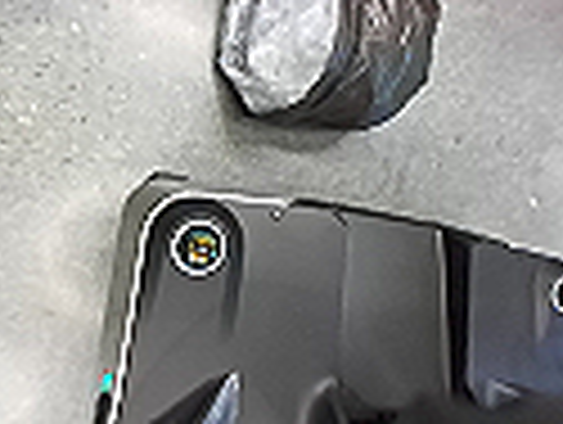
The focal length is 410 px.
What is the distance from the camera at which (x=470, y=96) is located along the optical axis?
91.6 cm

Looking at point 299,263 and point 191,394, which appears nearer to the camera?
point 191,394

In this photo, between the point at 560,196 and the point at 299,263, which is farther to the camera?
the point at 560,196

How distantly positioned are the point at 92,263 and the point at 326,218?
0.409 metres

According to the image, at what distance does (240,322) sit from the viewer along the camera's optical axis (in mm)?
431

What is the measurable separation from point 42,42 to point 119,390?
528 mm

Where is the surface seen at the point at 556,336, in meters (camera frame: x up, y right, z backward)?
(-0.185, 0.409, -0.597)

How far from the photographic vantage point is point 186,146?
2.281 feet

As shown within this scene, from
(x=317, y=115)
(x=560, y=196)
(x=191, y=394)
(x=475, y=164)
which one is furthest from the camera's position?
(x=560, y=196)

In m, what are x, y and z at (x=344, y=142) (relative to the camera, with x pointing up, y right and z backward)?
(0.137, 0.124, -0.797)

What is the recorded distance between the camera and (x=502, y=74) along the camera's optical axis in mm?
947

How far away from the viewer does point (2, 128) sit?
61.5cm

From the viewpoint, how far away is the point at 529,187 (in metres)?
0.988

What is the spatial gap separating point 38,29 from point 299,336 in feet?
1.932

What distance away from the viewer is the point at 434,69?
877 millimetres

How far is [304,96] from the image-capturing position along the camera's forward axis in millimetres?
561

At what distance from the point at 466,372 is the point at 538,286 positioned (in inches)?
6.97

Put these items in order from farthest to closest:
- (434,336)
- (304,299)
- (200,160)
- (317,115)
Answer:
(200,160)
(317,115)
(434,336)
(304,299)

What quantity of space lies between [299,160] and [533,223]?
2.132ft

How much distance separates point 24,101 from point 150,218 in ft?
1.219

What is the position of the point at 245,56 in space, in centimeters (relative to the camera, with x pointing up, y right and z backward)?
(24.8, -5.7, -65.3)

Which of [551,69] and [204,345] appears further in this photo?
[551,69]

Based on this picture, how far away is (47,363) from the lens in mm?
654
